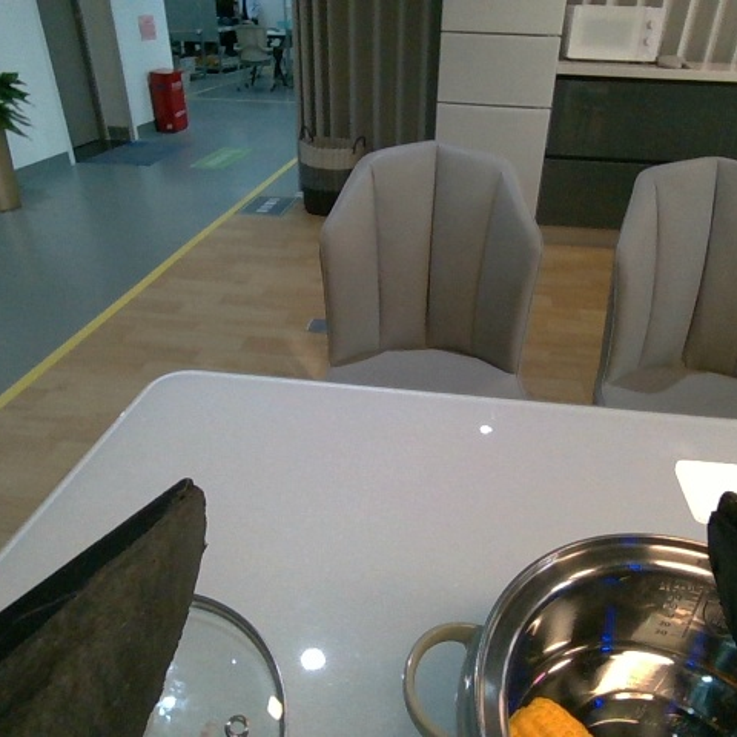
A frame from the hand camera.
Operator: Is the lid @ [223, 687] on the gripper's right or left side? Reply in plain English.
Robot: That's left.
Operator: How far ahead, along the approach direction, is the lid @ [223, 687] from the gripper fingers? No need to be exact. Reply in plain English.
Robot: 20 cm from the fingertips.
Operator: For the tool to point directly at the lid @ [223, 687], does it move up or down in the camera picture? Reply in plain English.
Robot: It's down.
